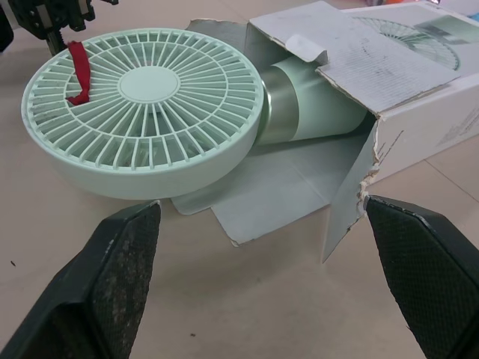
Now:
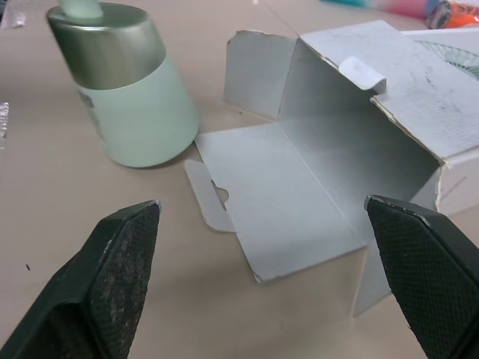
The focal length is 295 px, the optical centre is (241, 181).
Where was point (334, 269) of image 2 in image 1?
[302, 226]
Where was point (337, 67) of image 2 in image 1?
[284, 45]
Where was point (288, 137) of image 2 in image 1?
hidden
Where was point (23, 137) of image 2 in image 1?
out of view
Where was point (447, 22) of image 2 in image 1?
[386, 1]
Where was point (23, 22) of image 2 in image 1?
out of view
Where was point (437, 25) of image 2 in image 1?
[377, 4]
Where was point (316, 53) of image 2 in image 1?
[265, 34]
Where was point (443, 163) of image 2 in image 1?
[379, 116]
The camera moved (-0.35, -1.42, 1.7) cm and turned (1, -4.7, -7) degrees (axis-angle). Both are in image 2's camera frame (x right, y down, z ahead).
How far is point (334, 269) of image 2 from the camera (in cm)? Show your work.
Match in image 1: (302, 226)
Lens distortion: small
Corrected for the turn = (302, 226) rotated by (-1, 4.7, 7) degrees = (321, 241)
Shift in y = 241 - 269 = -28 px
Pixels from centre = 241 - 181 = 60 px
Depth = (focal length × move down - pixels from centre × move ahead) / shift = (295 × (-1.42) - 60 × 1.7) / (-28) = (-418.9 - 102) / (-28) = -520.9 / (-28) = 18.6 cm
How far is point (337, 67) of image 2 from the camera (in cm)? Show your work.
Match in image 1: (284, 45)
Lens distortion: small
Corrected for the turn = (284, 45) rotated by (-1, 4.7, 7) degrees = (325, 57)
Shift in x = 325 - 337 = -12 px
Pixels from centre = 325 - 241 = 84 px
Depth = (focal length × move right - pixels from centre × move ahead) / shift = (295 × (-0.35) - 84 × 1.7) / (-12) = (-103.25 - 142.8) / (-12) = -246.05 / (-12) = 20.5 cm
